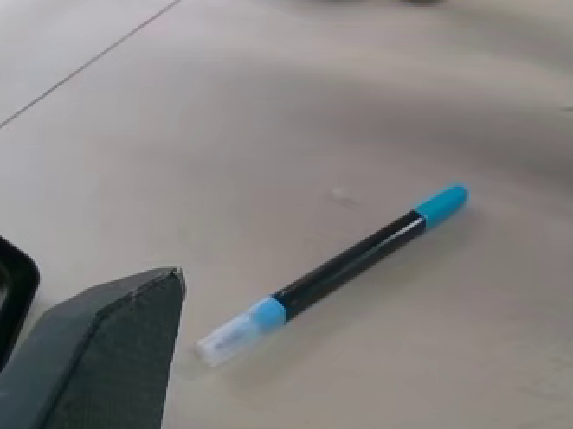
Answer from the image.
> Where along the depth axis is the spot at pixel x=75, y=345, counting from the camera in cm?
7.2 cm
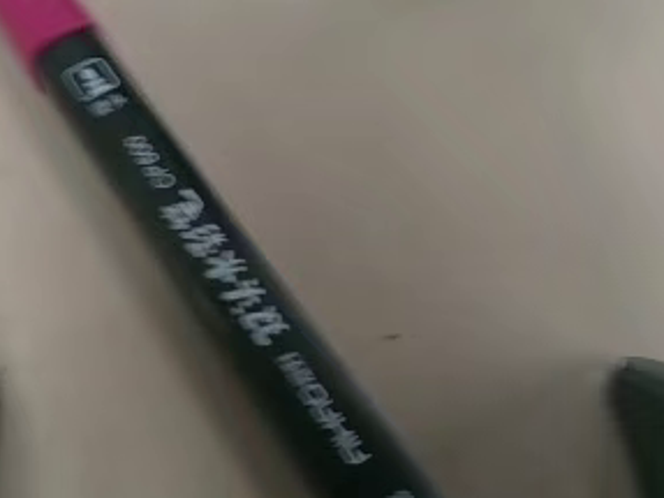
> Where along the depth axis is the spot at pixel x=75, y=387, counting from the camera in cm?
10.0 cm
